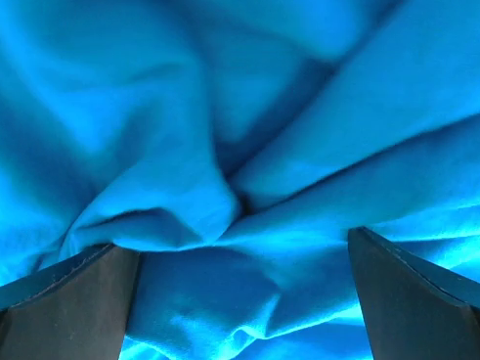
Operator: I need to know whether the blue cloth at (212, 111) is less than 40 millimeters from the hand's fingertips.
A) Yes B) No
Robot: B)
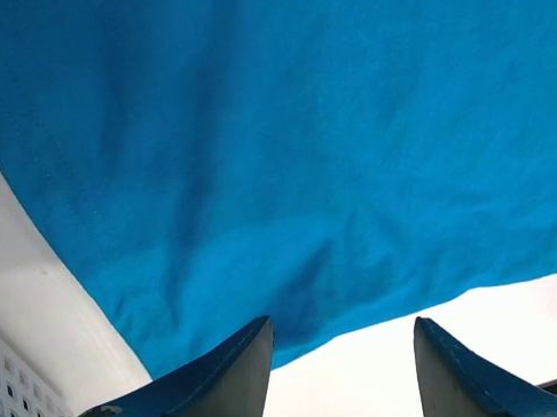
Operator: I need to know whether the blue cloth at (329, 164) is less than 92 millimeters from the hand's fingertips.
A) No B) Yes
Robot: B)
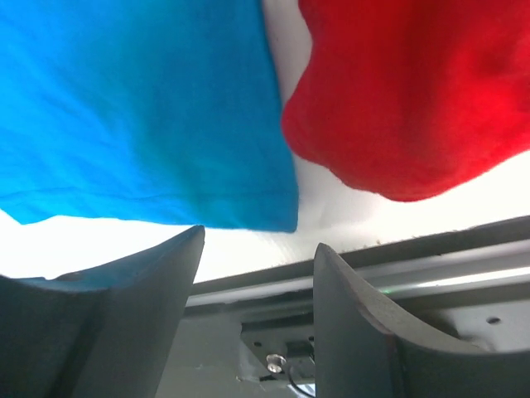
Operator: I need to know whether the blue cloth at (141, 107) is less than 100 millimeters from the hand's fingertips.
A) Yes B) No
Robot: A)
